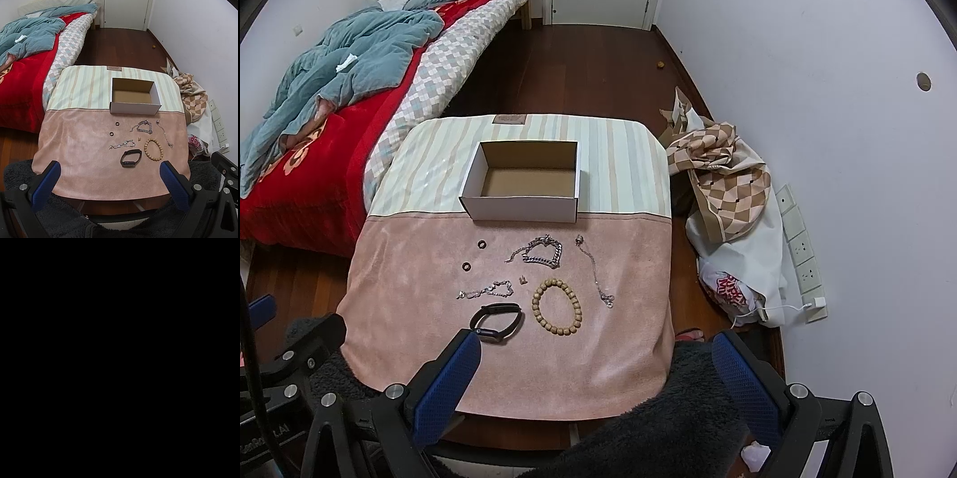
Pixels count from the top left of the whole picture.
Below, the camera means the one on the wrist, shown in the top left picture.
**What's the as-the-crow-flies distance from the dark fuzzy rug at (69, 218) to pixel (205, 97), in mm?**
1086

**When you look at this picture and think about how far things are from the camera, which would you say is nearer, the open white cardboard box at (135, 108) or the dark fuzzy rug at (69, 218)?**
dark fuzzy rug

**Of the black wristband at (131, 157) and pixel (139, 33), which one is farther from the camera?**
pixel (139, 33)

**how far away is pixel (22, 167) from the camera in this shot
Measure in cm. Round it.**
28

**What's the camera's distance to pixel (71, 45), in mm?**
656

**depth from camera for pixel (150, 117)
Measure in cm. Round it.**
46

